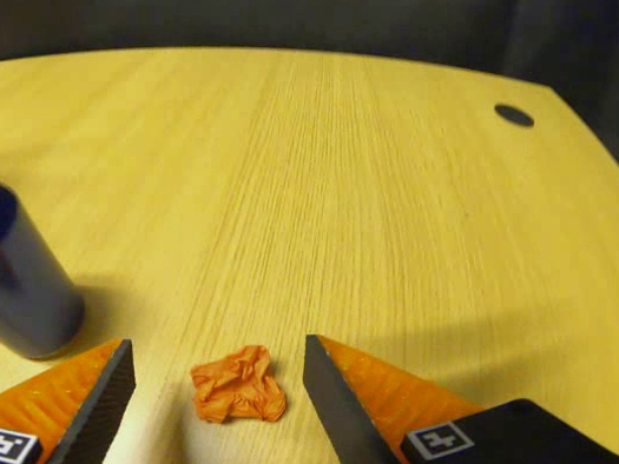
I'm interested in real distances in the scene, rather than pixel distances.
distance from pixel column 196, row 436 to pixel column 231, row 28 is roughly 66.4 cm
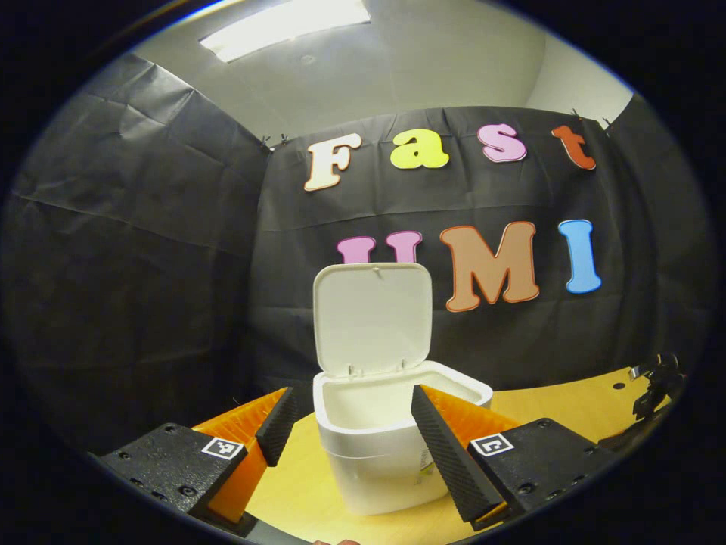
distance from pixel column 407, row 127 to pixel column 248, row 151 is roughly 69.6 cm
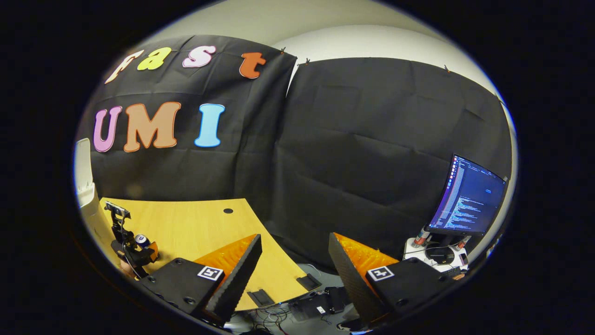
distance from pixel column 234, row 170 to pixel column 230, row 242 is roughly 65.0 cm
